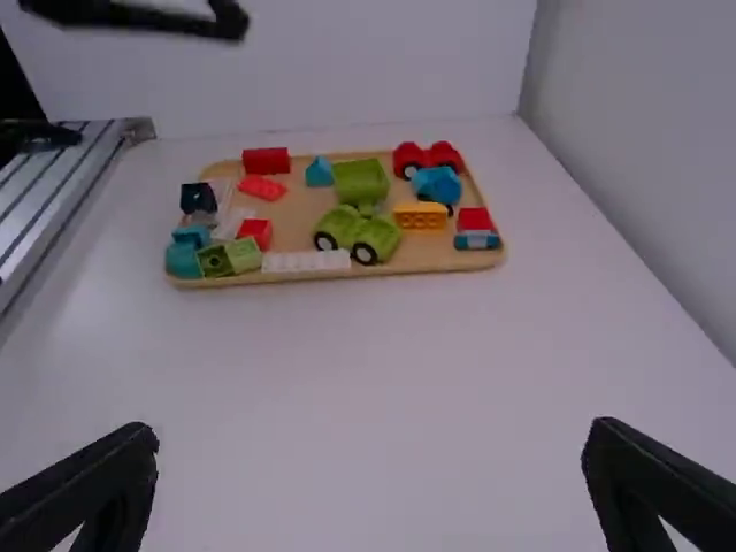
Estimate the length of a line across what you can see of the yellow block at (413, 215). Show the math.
Actual size ≈ 6.2 cm
Edges: (393, 215), (446, 215)
Size in the image = 446 - 393 = 53 px
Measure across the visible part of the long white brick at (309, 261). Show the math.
Actual size ≈ 9.4 cm
Edges: (262, 264), (349, 259)
Size in the image = √((349 - 262)² + (264 - 259)²) = 87 px
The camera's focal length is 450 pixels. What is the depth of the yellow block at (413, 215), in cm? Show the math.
Distance from the camera = focal length × actual size / size in the image = 450 × 6.2 / 53 = 52.6 cm
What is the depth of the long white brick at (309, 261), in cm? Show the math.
Distance from the camera = focal length × actual size / size in the image = 450 × 9.4 / 87 = 48.6 cm
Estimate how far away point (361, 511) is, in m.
0.31
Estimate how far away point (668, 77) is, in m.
0.47
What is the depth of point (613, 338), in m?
0.42
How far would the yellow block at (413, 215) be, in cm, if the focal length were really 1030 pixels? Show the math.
Distance from the camera = focal length × actual size / size in the image = 1030 × 6.2 / 53 = 120.5 cm
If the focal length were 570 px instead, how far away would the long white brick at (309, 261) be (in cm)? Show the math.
Distance from the camera = focal length × actual size / size in the image = 570 × 9.4 / 87 = 61.6 cm
